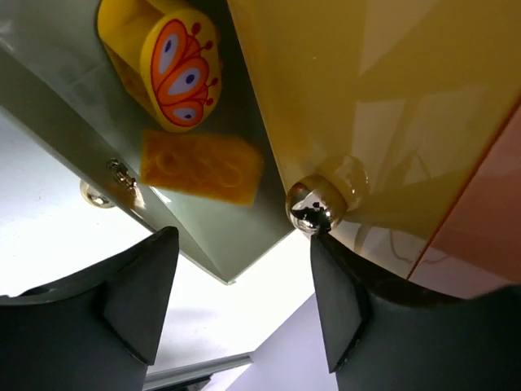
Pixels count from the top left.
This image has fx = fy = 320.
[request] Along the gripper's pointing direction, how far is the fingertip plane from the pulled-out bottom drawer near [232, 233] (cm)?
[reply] 4.4 centimeters
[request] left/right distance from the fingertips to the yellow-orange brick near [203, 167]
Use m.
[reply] left by 0.021 meters
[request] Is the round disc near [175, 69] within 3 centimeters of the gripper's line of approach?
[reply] no
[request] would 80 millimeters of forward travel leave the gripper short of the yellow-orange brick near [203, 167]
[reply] no
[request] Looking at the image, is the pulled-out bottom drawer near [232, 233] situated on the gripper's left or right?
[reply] left
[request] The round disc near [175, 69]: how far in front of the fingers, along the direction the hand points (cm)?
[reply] 4.4 centimeters
